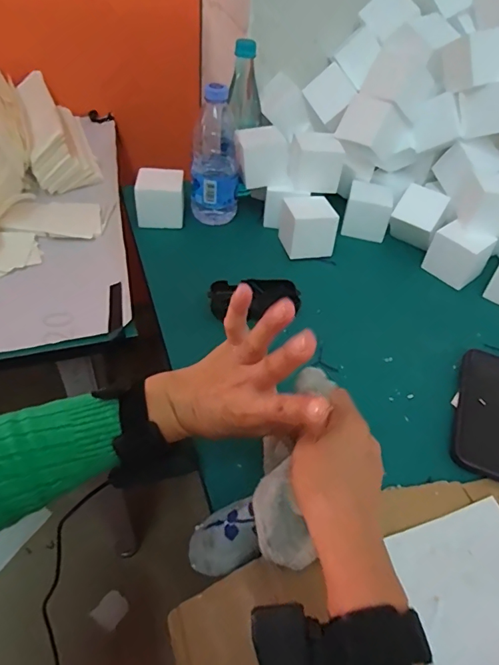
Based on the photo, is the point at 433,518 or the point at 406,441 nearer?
the point at 433,518

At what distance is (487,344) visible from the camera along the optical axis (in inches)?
23.04

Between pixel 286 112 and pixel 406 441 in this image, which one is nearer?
pixel 406 441

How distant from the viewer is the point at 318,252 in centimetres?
67.9

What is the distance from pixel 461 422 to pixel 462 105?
452 mm

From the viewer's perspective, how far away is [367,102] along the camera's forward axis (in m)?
0.67

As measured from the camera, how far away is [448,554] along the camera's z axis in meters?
0.39

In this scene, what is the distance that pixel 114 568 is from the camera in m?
1.10

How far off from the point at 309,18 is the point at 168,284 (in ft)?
1.56

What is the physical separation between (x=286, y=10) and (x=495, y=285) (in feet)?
1.71

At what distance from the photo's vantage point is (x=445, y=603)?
36.6 centimetres

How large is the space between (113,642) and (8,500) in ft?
2.82

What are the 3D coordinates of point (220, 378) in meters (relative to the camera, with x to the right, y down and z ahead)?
(-0.021, 0.033, 0.347)

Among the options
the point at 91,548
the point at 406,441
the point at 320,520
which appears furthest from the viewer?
the point at 91,548

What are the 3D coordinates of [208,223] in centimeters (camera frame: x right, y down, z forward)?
(-6.4, -17.3, 73.2)

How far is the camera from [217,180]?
2.218ft

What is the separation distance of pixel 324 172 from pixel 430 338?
0.955 feet

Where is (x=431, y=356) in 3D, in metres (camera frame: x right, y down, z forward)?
(0.224, 0.029, 0.562)

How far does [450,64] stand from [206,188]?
1.289 feet

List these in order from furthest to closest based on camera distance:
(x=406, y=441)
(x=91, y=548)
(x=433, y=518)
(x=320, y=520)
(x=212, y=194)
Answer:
(x=91, y=548) → (x=212, y=194) → (x=406, y=441) → (x=433, y=518) → (x=320, y=520)

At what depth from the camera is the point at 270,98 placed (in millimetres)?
744

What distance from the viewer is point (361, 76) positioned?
66.9 centimetres

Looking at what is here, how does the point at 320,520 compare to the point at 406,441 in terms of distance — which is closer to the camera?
the point at 320,520
